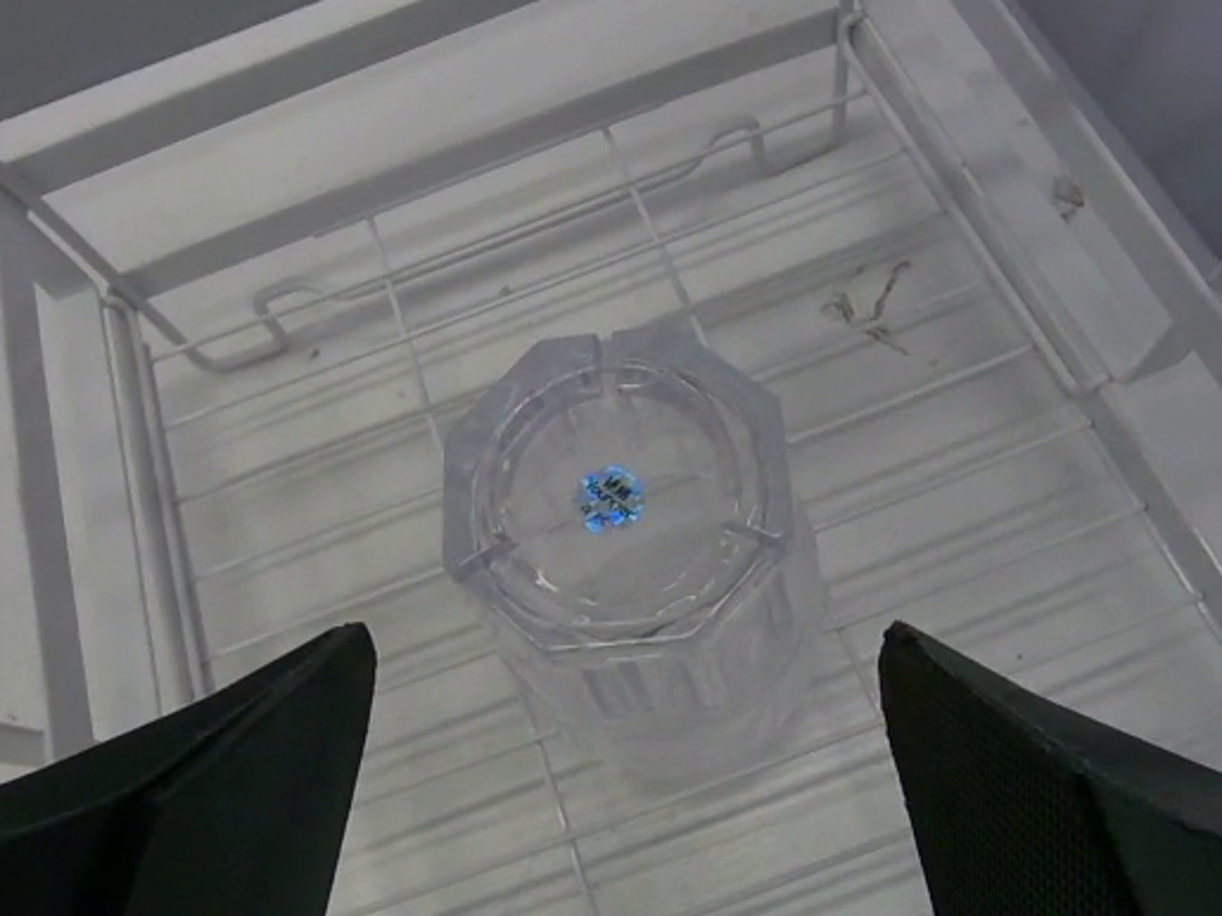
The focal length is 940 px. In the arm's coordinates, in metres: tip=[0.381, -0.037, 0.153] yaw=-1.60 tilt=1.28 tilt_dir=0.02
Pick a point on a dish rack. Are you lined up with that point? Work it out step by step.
Dish rack: at (971, 307)
Going straight down, the gripper lands at: (632, 655)
Offset right in the picture ≈ 0.098 m
Offset up in the picture ≈ 0.151 m
Picture right, in the arm's axes = (cos(yaw), sin(yaw)) = (cos(-1.60), sin(-1.60)) = (-0.029, -1.000)
Picture up, in the arm's axes = (-sin(yaw), cos(yaw)) = (1.000, -0.029)
Move = offset right · picture right + offset up · picture up = 0.098 · (-0.029, -1.000) + 0.151 · (1.000, -0.029) = (0.148, -0.102) m
New position = tip + move = (0.381, -0.037) + (0.148, -0.102) = (0.529, -0.139) m
Length of the move = √(0.148² + (-0.102)²) = 0.180 m
Lined up (within 0.02 m)? 0.180 ≥ 0.02, so no
